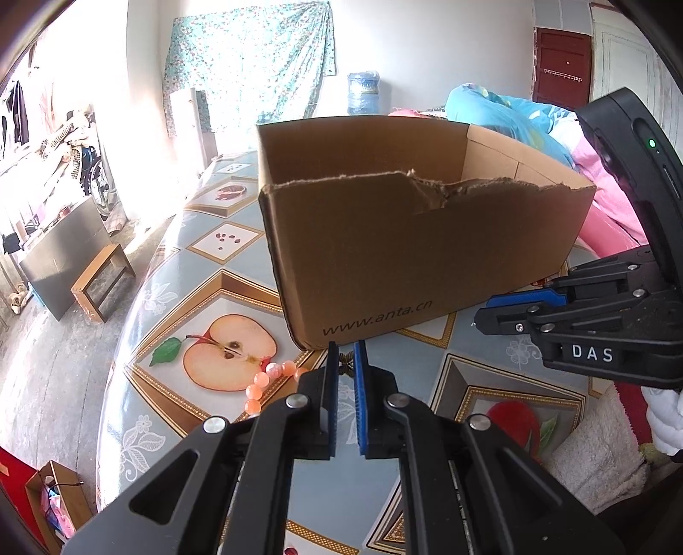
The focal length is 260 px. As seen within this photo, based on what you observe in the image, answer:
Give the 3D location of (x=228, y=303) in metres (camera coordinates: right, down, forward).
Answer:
(-0.092, 0.013, 0.199)

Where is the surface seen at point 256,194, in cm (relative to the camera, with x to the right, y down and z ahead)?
(-12.5, -13.8, 35.6)

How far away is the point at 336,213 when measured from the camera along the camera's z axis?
10.3 cm

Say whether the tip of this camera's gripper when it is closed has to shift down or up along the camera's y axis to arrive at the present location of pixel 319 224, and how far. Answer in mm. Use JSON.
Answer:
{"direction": "up", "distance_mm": 61}

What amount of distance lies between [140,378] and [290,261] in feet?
0.49

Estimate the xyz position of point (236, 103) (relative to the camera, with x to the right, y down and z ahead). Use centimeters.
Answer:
(-80.6, -141.1, 152.9)

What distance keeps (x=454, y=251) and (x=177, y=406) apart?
0.20 meters

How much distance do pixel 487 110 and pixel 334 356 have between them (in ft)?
2.04

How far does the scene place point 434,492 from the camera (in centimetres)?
4.3

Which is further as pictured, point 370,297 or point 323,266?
point 370,297

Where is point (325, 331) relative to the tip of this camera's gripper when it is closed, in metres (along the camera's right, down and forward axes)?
(-0.009, -0.008, 0.026)

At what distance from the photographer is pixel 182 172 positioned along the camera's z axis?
1.48 meters

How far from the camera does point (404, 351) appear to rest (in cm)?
17.0

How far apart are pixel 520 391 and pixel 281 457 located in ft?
0.54

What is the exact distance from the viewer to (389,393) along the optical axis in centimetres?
8.5

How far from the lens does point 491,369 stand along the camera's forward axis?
0.510 ft

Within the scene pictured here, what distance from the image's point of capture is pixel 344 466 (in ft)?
0.38

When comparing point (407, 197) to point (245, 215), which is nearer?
point (407, 197)

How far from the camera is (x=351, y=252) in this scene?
12.0 cm

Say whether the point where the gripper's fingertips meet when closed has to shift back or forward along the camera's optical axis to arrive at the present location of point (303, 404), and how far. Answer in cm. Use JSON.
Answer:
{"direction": "back", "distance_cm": 5.5}

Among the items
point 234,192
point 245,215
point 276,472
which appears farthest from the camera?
point 234,192

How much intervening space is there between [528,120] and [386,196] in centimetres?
63.2

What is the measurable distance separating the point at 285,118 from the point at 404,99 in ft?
3.33

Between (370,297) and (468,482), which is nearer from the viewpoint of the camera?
(468,482)

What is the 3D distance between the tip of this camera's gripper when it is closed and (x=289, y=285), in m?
0.04

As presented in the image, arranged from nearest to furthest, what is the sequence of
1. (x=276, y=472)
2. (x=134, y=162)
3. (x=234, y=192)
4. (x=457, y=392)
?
(x=276, y=472), (x=457, y=392), (x=234, y=192), (x=134, y=162)

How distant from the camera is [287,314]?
0.456ft
